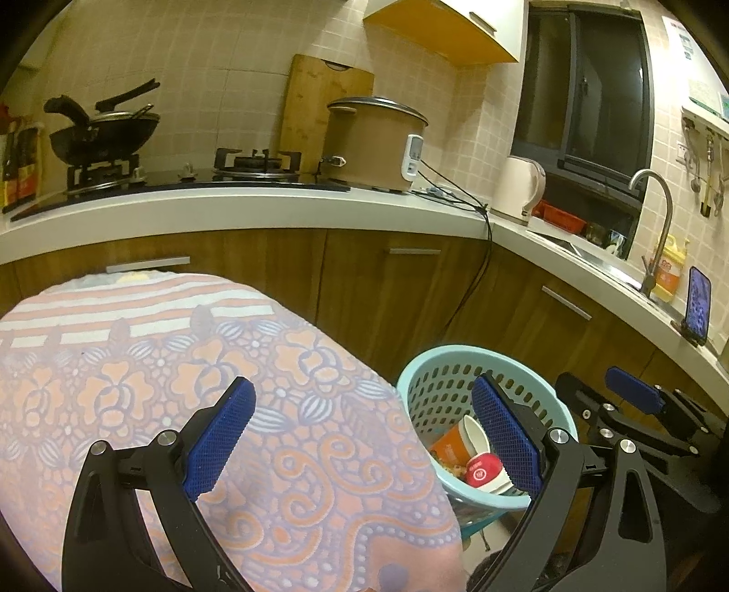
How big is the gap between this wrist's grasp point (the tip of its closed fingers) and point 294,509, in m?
0.102

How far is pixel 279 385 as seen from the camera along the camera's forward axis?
22.0 centimetres

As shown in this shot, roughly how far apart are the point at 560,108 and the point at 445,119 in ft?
2.037

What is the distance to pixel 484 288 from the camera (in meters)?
0.703

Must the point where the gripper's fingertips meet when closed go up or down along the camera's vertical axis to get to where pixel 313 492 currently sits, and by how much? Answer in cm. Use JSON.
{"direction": "down", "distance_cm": 8.7}

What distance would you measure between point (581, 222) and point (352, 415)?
1.170 metres

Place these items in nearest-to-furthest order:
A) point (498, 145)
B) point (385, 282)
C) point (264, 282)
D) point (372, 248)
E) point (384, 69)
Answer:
1. point (264, 282)
2. point (372, 248)
3. point (385, 282)
4. point (384, 69)
5. point (498, 145)

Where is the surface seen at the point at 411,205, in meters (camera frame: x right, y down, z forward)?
(0.094, -0.196, 0.532)

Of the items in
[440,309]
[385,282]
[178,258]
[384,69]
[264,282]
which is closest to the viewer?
[178,258]

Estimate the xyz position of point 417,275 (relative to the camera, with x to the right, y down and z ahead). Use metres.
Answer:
(0.118, -0.061, 0.616)

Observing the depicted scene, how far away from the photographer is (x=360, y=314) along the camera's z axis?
1.952ft

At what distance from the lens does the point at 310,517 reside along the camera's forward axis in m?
0.131

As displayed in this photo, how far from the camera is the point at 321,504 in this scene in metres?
0.140

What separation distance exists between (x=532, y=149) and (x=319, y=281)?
1.225m

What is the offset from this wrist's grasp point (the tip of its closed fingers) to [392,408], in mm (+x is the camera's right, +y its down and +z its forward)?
(24, 57, 99)

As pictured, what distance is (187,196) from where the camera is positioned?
1.004ft

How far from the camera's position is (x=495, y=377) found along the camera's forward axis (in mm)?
413

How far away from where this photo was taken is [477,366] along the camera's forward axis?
0.417 metres

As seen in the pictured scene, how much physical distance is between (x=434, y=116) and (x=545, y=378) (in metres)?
1.115

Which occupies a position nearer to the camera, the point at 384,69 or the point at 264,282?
the point at 264,282

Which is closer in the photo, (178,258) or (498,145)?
(178,258)

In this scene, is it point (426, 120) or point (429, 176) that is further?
point (429, 176)

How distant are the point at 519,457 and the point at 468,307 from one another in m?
0.728

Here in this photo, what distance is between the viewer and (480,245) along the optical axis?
0.666m

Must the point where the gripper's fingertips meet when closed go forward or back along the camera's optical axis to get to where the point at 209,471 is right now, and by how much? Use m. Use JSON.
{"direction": "back", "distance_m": 0.064}

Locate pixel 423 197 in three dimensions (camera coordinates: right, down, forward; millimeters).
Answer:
(170, -304, 755)

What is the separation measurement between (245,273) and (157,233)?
0.159 metres
